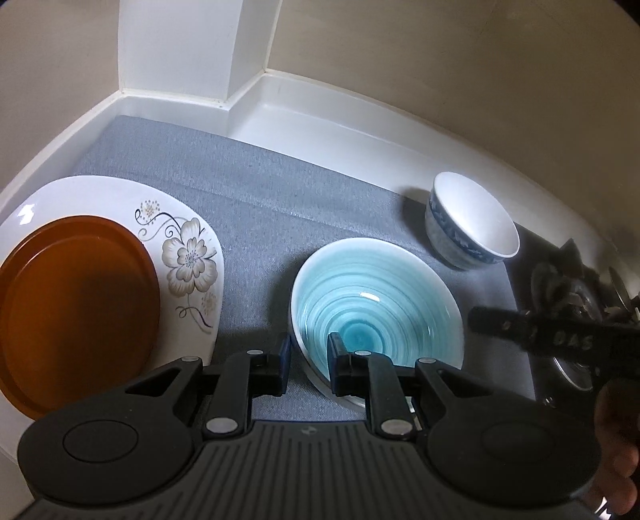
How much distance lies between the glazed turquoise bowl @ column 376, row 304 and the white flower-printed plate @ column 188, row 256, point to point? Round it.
Looks like 13 cm.
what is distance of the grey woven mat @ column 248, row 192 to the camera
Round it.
The camera is 27 cm from the grey woven mat @ column 248, row 192.
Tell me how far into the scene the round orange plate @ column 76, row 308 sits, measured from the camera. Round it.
Roughly 15 cm.
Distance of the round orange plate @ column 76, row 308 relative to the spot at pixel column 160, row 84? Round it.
Straight line: 25 cm.
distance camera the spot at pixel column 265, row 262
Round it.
Roughly 23 cm from the viewpoint.
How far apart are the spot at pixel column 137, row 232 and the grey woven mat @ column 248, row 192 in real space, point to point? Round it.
About 11 cm.
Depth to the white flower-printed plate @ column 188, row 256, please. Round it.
Depth: 18 cm.
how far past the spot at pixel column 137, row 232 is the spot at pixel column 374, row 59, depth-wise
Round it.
Roughly 14 cm.
